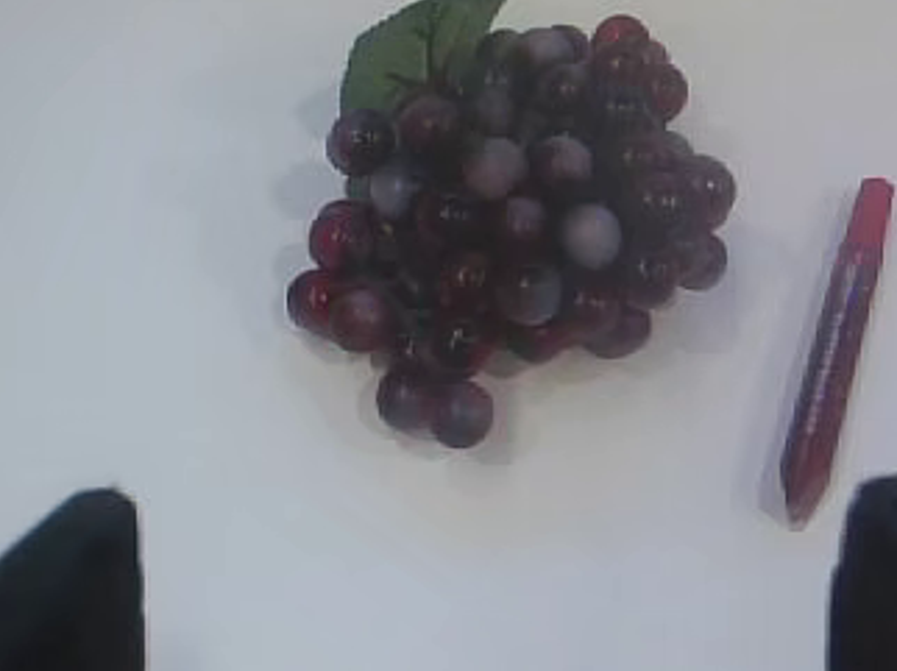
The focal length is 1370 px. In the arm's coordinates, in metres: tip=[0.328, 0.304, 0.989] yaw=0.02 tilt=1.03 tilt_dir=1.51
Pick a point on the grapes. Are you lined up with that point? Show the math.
Grapes: pixel (513, 229)
Spot straight below the gripper: below the image
Offset right in the image ≈ 0.032 m
Offset up in the image ≈ 0.174 m
Image right, in the arm's axes = (cos(yaw), sin(yaw)) = (cos(0.02), sin(0.02)) = (1.000, 0.020)
Image up, in the arm's axes = (-sin(yaw), cos(yaw)) = (-0.020, 1.000)
Move = offset right × image right + offset up × image up = 0.032 × (1.000, 0.020) + 0.174 × (-0.020, 1.000) = (0.029, 0.175) m
Goal = tip + move = (0.328, 0.304) + (0.029, 0.175) = (0.357, 0.479) m
Distance to move = √(0.029² + 0.175²) = 0.177 m
Lined up (within 0.02 m)? 0.177 ≥ 0.02, so no
